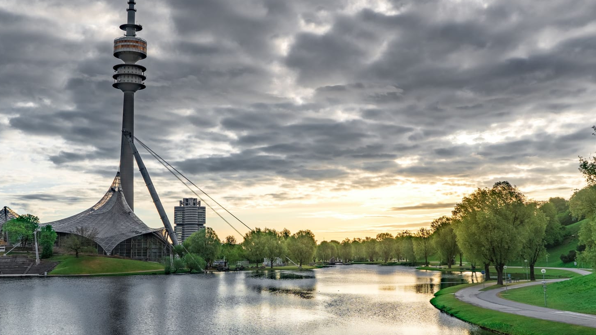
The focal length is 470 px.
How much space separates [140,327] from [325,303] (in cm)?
2573

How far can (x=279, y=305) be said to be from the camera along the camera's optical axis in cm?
5688

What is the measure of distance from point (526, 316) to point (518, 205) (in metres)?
35.4

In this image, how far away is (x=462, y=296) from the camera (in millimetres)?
59523

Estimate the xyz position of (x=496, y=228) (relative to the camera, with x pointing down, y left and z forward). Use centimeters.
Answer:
(877, -2832, 6969)

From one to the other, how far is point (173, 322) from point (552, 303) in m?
36.8

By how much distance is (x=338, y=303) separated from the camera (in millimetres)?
59169

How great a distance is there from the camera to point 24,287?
76.6 meters

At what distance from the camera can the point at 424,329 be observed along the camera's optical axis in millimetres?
40494

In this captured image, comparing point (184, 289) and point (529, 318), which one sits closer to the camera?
point (529, 318)

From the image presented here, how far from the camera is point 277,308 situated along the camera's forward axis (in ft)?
179

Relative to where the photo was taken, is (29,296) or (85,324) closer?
(85,324)

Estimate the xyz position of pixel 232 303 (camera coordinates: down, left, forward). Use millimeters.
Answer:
(16719, 8151, 58418)

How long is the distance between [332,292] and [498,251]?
25150mm

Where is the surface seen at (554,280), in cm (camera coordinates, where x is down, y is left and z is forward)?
(1637, -3694, 7103)

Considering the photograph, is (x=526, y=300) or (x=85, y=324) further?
(x=526, y=300)

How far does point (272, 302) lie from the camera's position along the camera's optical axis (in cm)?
6035

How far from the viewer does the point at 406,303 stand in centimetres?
5909

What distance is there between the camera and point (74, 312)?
4834 cm

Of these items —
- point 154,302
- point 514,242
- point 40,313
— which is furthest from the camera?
point 514,242

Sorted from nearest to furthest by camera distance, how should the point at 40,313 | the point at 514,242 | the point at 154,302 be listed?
1. the point at 40,313
2. the point at 154,302
3. the point at 514,242

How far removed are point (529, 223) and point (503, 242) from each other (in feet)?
29.5

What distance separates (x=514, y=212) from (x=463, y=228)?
7.69 m
